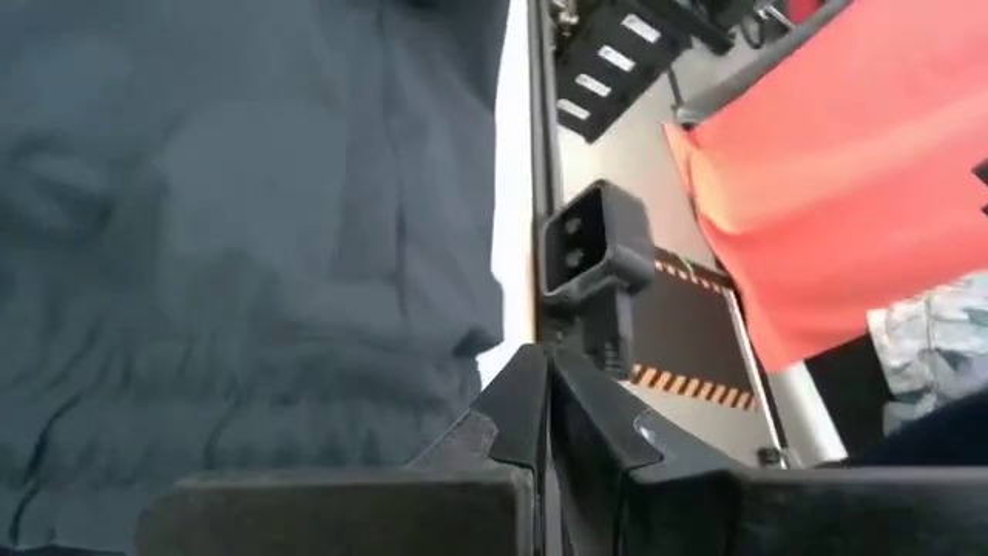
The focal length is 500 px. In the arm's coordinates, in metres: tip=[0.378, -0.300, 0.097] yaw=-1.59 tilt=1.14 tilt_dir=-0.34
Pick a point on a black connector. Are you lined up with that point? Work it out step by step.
Black connector: pixel (595, 254)
Going straight down, the gripper lands at: (386, 475)
Gap right in the image ≈ 0.059 m
Gap up in the image ≈ 0.091 m
Image right, in the arm's axes = (cos(yaw), sin(yaw)) = (cos(-1.59), sin(-1.59)) = (-0.019, -1.000)
Image up, in the arm's axes = (-sin(yaw), cos(yaw)) = (1.000, -0.019)
Move = gap right * image right + gap up * image up = 0.059 * (-0.019, -1.000) + 0.091 * (1.000, -0.019) = (0.090, -0.061) m
Goal = tip + move = (0.378, -0.300) + (0.090, -0.061) = (0.468, -0.361) m
Length of the move = sqrt(0.090^2 + (-0.061)^2) = 0.109 m
Lined up (within 0.02 m)? 0.109 >= 0.02, so no
